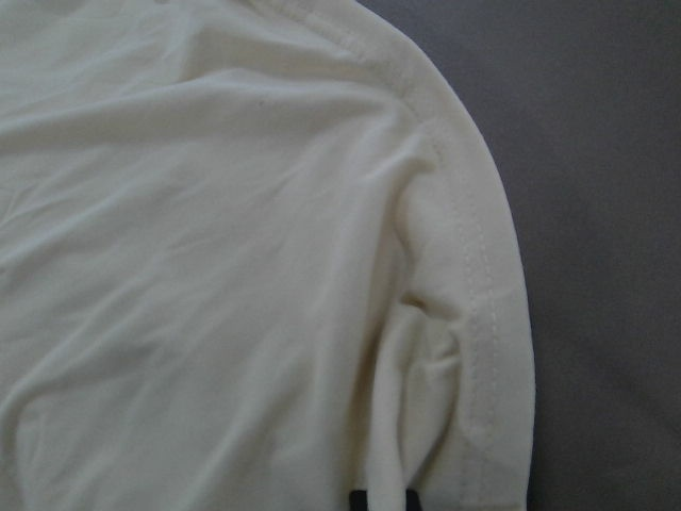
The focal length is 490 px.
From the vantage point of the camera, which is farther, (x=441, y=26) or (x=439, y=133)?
(x=441, y=26)

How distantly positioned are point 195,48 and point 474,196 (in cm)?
15.6

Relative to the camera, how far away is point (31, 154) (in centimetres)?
23.6

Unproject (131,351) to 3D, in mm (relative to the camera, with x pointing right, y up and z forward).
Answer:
(-80, -37, 188)

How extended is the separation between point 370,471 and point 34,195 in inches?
7.58

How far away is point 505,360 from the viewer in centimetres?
15.3

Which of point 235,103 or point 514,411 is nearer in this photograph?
point 514,411

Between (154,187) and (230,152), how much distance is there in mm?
37

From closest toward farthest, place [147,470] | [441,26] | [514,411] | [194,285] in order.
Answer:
[514,411]
[147,470]
[194,285]
[441,26]

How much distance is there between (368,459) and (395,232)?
78 millimetres

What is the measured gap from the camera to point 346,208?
0.615 feet

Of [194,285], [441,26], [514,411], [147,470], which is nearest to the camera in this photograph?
[514,411]

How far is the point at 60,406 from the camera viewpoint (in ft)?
0.611

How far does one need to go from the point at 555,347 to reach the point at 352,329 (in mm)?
69

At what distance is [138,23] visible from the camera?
0.877ft

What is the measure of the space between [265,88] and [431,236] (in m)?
0.103

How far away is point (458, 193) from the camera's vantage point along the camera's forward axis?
177 millimetres

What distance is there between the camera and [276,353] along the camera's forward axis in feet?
0.574

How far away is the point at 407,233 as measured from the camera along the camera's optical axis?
0.586 ft

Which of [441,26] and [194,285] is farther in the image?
[441,26]

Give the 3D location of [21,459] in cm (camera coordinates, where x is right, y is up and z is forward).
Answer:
(-12.0, -7.7, 18.3)

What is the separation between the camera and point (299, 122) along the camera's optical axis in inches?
8.27

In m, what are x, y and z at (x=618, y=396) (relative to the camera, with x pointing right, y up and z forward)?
(0.089, -0.046, 0.157)
